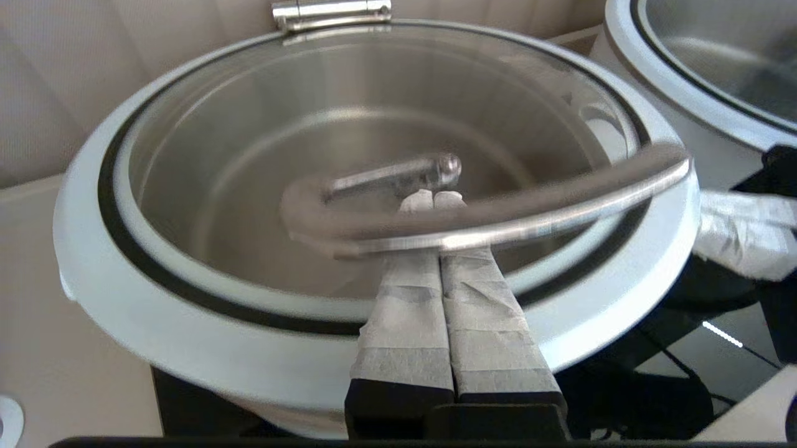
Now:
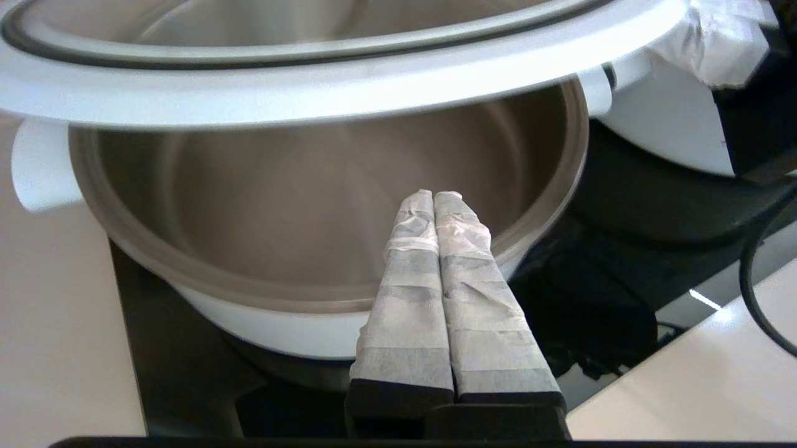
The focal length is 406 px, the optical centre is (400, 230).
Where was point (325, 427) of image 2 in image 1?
out of view
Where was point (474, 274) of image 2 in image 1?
on the gripper
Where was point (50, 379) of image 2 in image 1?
out of view
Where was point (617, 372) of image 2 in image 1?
out of view
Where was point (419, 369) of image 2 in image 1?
on the gripper
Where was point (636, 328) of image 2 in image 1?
[687, 402]
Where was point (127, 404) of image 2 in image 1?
out of view
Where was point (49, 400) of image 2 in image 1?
out of view
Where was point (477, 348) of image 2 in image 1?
on the gripper
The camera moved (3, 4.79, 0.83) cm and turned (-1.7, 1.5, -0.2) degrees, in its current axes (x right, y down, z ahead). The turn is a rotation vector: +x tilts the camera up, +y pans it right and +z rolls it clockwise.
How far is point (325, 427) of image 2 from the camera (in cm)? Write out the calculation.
Same point in image 1: out of view, so can't triangulate
Depth by eye ≈ 25.9 cm
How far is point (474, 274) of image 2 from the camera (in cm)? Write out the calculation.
Same point in image 1: it moves with the camera, so can't triangulate
Depth by eye ≈ 9.8 cm
